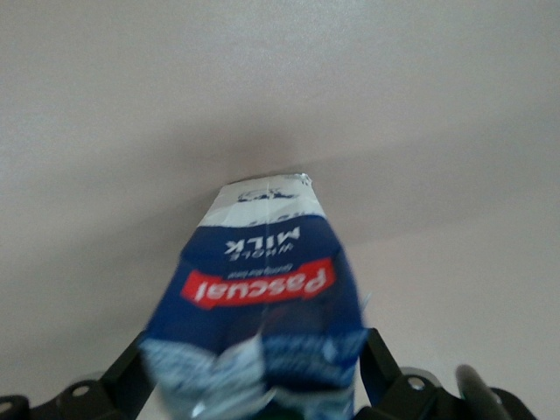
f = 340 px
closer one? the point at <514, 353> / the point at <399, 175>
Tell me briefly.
The point at <399, 175>.
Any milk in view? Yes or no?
yes
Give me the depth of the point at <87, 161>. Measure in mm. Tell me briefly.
Roughly 262 millimeters from the viewpoint.
